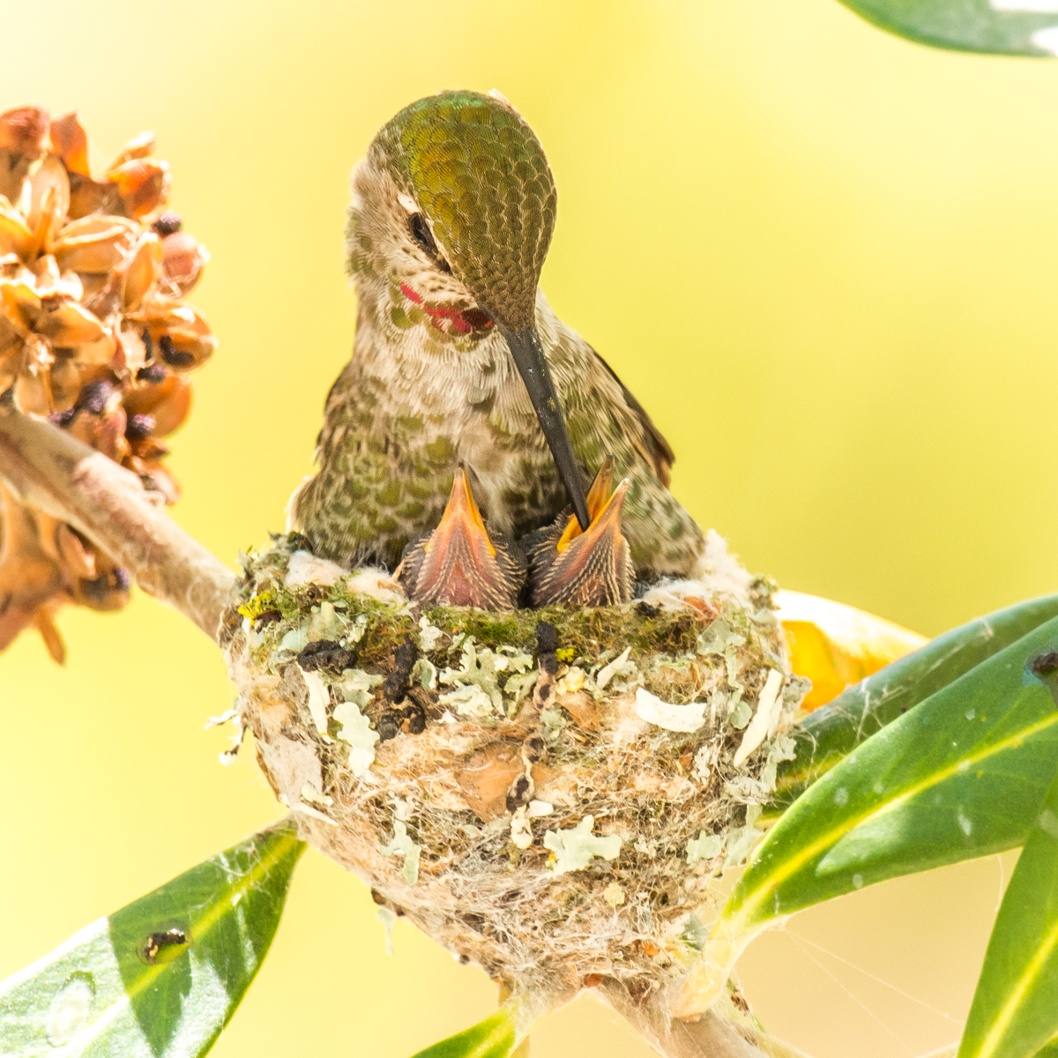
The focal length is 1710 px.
(1) The brown dried seed pod near 94,243 is how far from the camera?
A. 12.7 cm B. 26.9 cm
Solution: A
(2) The hummingbird near 474,361 — depth?
A. 3.9 cm B. 13.5 cm C. 7.2 cm D. 25.4 cm
Solution: B
